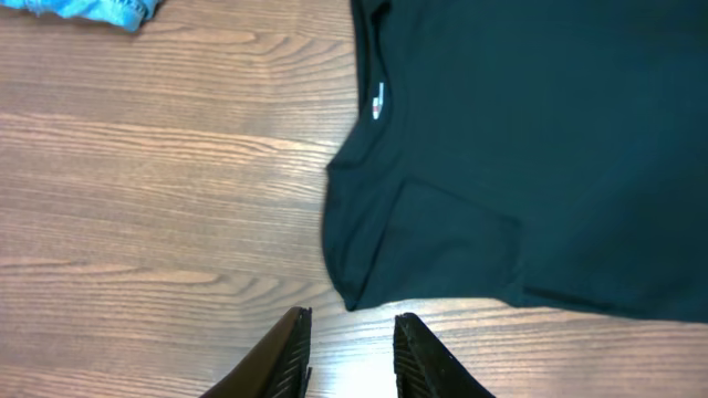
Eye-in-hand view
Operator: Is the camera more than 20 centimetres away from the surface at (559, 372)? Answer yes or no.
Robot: yes
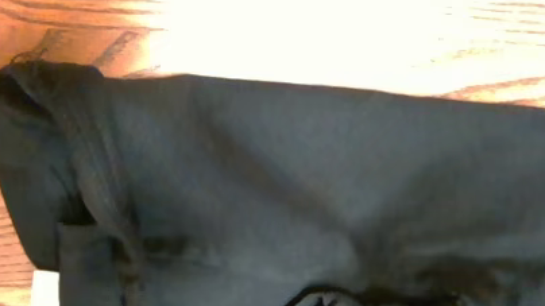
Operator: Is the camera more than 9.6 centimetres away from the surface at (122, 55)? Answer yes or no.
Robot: yes
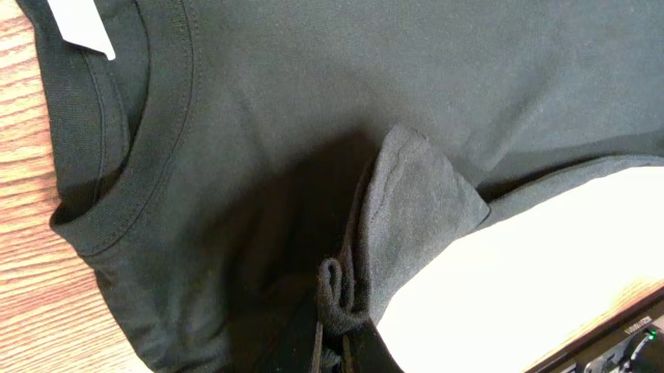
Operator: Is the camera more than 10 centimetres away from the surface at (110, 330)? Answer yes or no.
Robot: yes
